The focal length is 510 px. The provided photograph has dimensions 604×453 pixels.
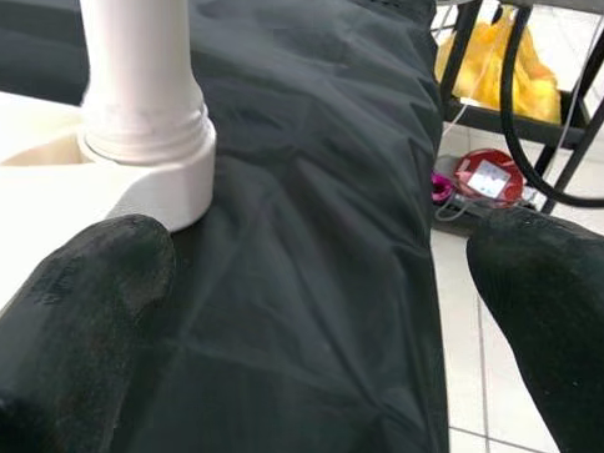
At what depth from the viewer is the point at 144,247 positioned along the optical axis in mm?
87

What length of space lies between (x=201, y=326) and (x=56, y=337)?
12.0 centimetres

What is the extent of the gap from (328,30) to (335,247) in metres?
0.269

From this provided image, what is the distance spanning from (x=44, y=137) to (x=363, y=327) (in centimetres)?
14.3

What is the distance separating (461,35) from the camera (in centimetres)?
93.8

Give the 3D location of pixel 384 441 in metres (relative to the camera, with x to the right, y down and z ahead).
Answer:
(0.026, 0.067, 0.160)

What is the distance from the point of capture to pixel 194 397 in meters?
0.157

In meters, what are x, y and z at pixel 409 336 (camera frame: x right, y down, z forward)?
(0.041, 0.041, 0.195)

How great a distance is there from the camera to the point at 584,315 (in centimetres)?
7.0

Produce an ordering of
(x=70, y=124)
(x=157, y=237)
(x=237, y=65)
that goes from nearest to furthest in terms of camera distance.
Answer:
1. (x=157, y=237)
2. (x=70, y=124)
3. (x=237, y=65)

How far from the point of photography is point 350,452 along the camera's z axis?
0.507 feet

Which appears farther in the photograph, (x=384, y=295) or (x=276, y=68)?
(x=276, y=68)

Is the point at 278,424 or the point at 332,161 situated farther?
the point at 332,161

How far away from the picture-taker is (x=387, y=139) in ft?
0.978

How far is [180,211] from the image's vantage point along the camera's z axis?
0.682ft

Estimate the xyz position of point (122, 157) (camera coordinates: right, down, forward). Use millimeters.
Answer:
(-66, -26, 184)

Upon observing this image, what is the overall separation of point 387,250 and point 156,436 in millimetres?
125

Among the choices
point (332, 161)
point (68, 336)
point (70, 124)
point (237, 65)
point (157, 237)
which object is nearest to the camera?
point (68, 336)

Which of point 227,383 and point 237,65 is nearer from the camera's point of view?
point 227,383

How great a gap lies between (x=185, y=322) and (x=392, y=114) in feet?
0.696

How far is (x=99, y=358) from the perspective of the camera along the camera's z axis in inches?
2.60

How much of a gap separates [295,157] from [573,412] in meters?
0.209

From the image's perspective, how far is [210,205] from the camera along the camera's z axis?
0.747ft
